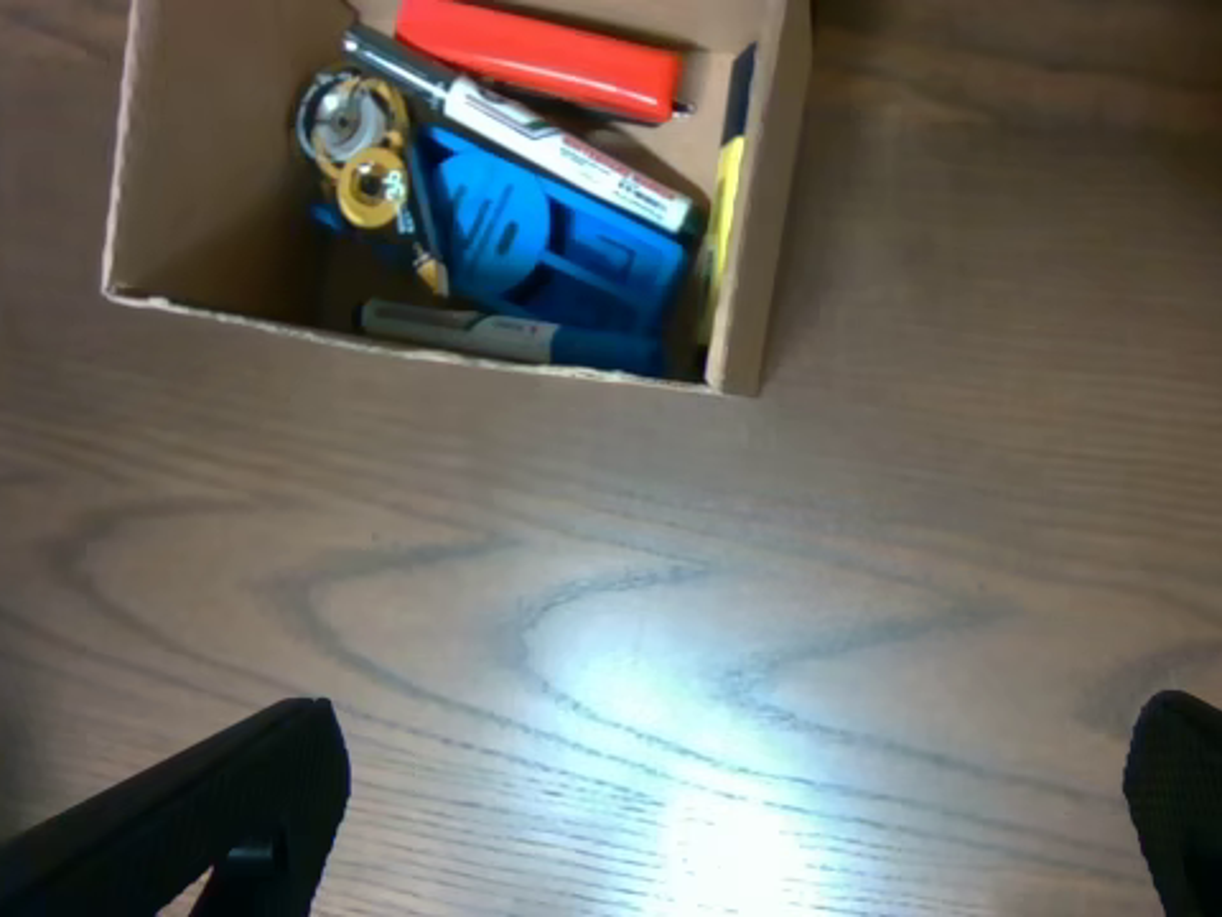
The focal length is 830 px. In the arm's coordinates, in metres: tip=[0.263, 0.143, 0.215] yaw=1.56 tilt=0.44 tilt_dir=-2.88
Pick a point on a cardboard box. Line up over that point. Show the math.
Cardboard box: pixel (215, 245)
Spot straight below the gripper: (807, 542)
Error right in the picture ≈ -0.200 m
Error up in the picture ≈ 0.104 m
Picture right, in the arm's axes = (cos(yaw), sin(yaw)) = (cos(1.56), sin(1.56)) = (0.011, 1.000)
Picture up, in the arm's axes = (-sin(yaw), cos(yaw)) = (-1.000, 0.011)
Move = error right × picture right + error up × picture up = -0.200 × (0.011, 1.000) + 0.104 × (-1.000, 0.011) = (-0.106, -0.199) m
New position = tip + move = (0.263, 0.143) + (-0.106, -0.199) = (0.157, -0.056) m
Length of the move = √((-0.106)² + (-0.199)²) = 0.225 m
Lined up already (within 0.02 m)? 0.225 ≥ 0.02, so no
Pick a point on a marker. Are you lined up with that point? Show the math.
Marker: pixel (497, 118)
Spot straight below the gripper: (807, 542)
Error right in the picture ≈ -0.109 m
Error up in the picture ≈ 0.152 m
Picture right, in the arm's axes = (cos(yaw), sin(yaw)) = (cos(1.56), sin(1.56)) = (0.011, 1.000)
Picture up, in the arm's axes = (-sin(yaw), cos(yaw)) = (-1.000, 0.011)
Move = error right × picture right + error up × picture up = -0.109 × (0.011, 1.000) + 0.152 × (-1.000, 0.011) = (-0.153, -0.107) m
New position = tip + move = (0.263, 0.143) + (-0.153, -0.107) = (0.110, 0.036) m
Length of the move = √((-0.153)² + (-0.107)²) = 0.187 m
Lined up (within 0.02 m)? 0.187 ≥ 0.02, so no
